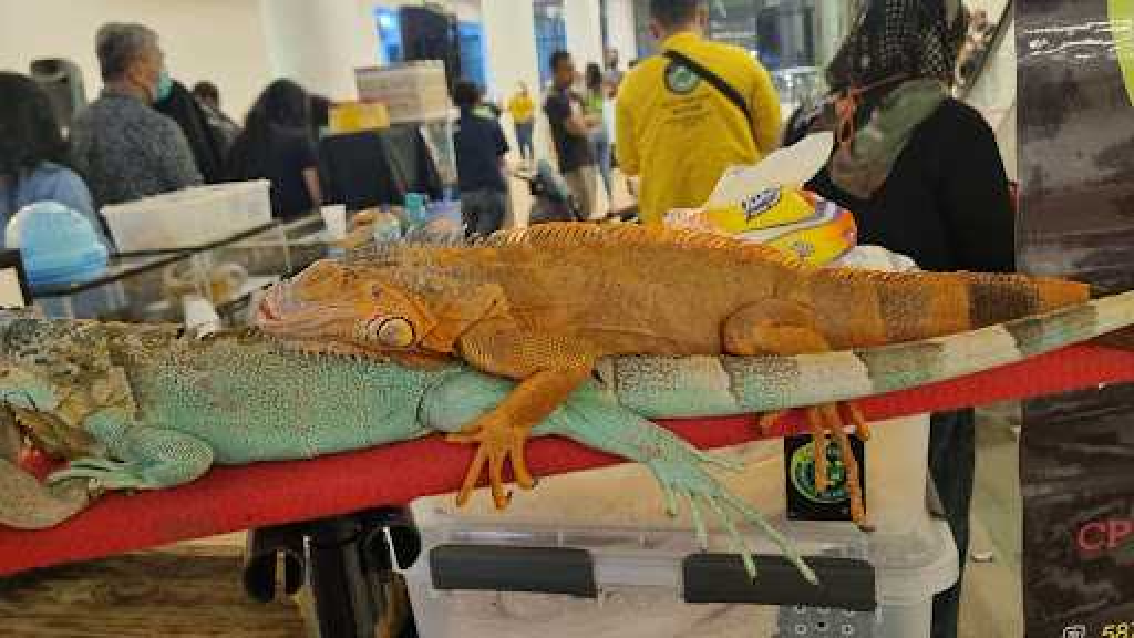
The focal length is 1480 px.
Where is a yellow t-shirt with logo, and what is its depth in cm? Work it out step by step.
Location: (692, 122)
Edges: (638, 204), (749, 56)
Apparent size = √((749 - 638)² + (204 - 56)²) = 185 px
True size ≈ 56.5 cm
Depth = focal length × true size / apparent size = 1480 × 56.5 / 185 = 452.0 cm
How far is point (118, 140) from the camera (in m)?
5.052
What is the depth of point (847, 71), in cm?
333.4
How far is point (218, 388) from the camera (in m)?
2.183
